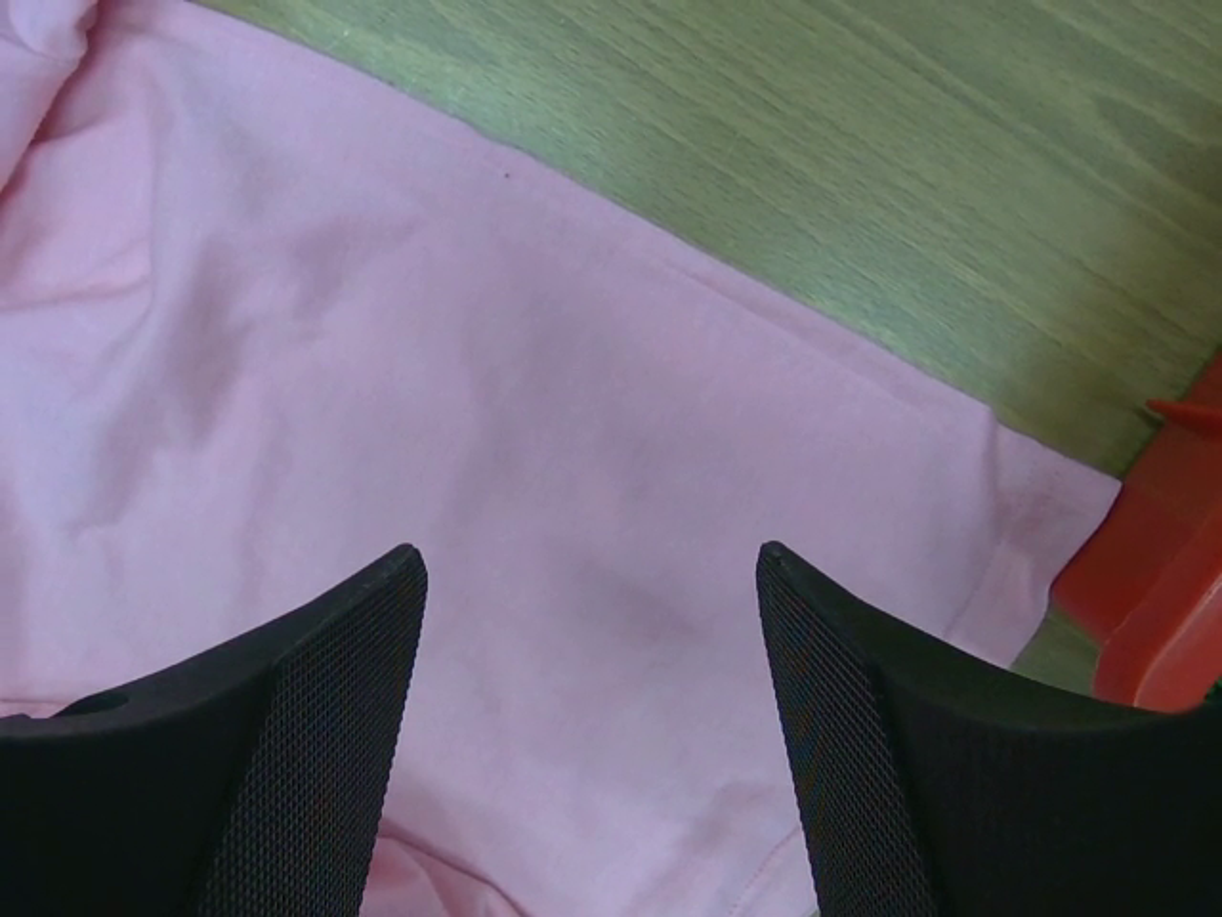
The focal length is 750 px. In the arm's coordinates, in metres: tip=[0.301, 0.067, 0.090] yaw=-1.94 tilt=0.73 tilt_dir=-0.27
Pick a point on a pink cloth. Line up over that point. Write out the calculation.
Pink cloth: at (316, 329)
Spot straight below the gripper: (618, 491)
Gap right in the image ≈ -0.090 m
Gap up in the image ≈ 0.050 m
Image right, in the arm's axes = (cos(yaw), sin(yaw)) = (cos(-1.94), sin(-1.94)) = (-0.361, -0.933)
Image up, in the arm's axes = (-sin(yaw), cos(yaw)) = (0.933, -0.361)
Move = gap right × image right + gap up × image up = -0.090 × (-0.361, -0.933) + 0.050 × (0.933, -0.361) = (0.079, 0.066) m
New position = tip + move = (0.301, 0.067) + (0.079, 0.066) = (0.380, 0.133) m
Length of the move = √(0.079² + 0.066²) = 0.103 m
Lined up already (within 0.02 m)? 0.103 ≥ 0.02, so no
